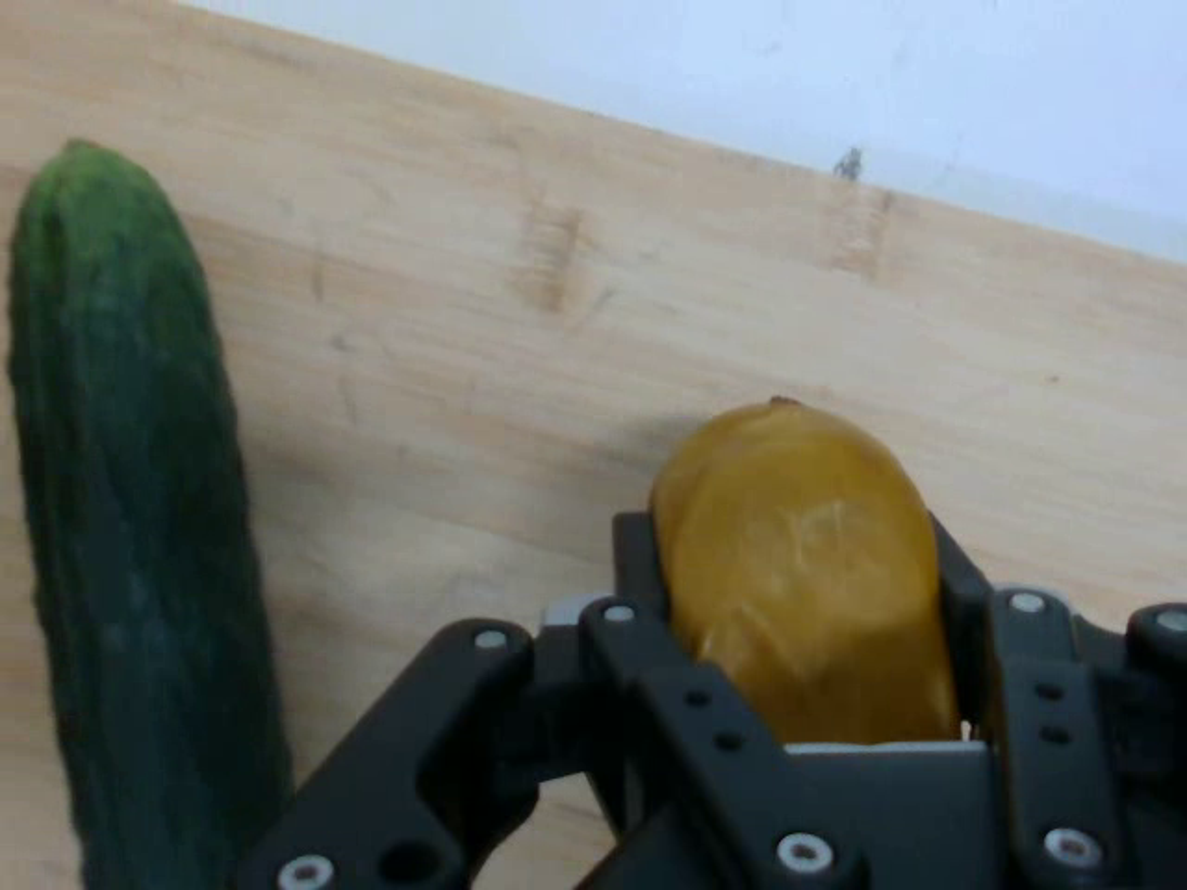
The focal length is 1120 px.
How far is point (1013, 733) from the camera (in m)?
0.109
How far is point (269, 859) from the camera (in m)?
0.100
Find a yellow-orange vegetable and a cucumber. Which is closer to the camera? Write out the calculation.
Yellow-orange vegetable: at (800, 555), depth: about 15.7 cm
Cucumber: at (132, 503), depth: about 18.5 cm
Depths: 15.7 < 18.5
Closer: yellow-orange vegetable
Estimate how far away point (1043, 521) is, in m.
0.203
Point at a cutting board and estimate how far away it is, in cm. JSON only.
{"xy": [557, 280], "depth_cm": 21.0}
